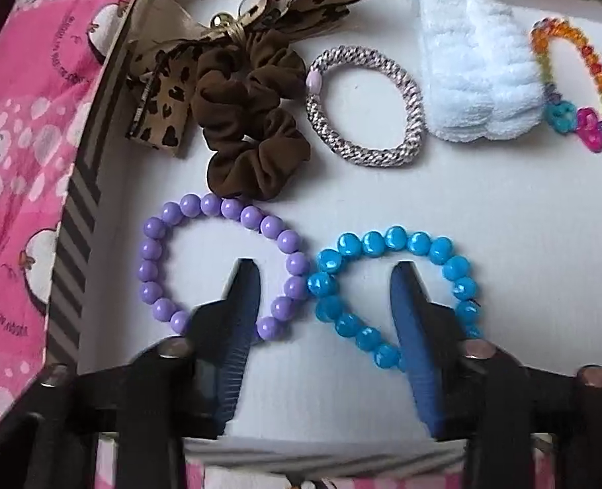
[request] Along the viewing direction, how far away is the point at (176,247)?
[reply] around 0.165 metres
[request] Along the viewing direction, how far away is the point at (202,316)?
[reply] around 0.096 metres
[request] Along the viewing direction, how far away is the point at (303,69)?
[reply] around 0.172 metres
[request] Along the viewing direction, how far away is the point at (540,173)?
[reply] around 0.161 metres
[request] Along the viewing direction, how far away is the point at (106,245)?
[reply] around 0.159 metres
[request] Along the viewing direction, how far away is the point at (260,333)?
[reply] around 0.149 metres
